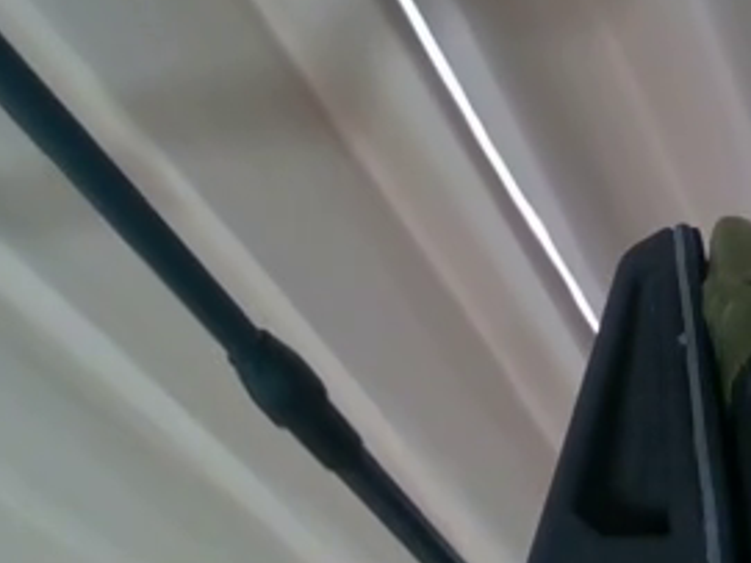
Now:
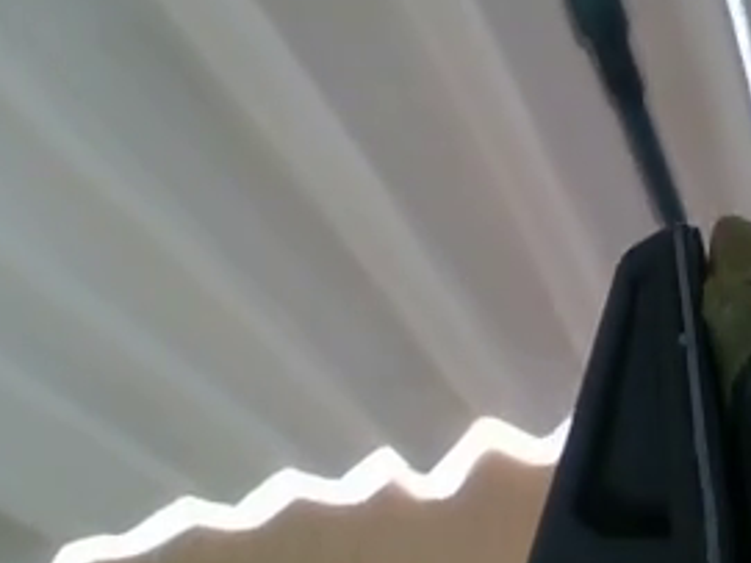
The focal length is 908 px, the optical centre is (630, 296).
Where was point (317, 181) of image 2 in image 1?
[164, 444]
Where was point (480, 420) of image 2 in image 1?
out of view
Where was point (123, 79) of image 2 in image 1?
out of view
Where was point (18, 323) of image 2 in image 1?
out of view
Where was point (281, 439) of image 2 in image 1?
out of view
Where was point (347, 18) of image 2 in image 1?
[162, 301]
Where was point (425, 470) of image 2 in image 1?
out of view
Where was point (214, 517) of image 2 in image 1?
out of view
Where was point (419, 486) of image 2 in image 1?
out of view
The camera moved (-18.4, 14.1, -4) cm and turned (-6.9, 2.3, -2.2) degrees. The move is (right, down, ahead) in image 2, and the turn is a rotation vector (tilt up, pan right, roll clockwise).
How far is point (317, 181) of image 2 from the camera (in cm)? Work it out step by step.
Match in image 1: (164, 444)
Lens distortion: small
With the camera's turn undone = (164, 444) rotated by (6.9, -2.3, 2.2) degrees = (119, 317)
Shift in x = 119 − 317 = -198 px
Pixels from centre = 119 − 630 = -511 px
Depth = (focal length × move right − pixels from centre × move ahead) ÷ shift = (908 × (-18.4) − (-511) × (-4)) ÷ (-198) = (-16707.2 − 2044) ÷ (-198) = -18751.2 ÷ (-198) = 94.7 cm
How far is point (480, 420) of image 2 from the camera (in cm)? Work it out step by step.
Match in image 1: out of view, so can't triangulate
Depth by eye ≈ 129.3 cm
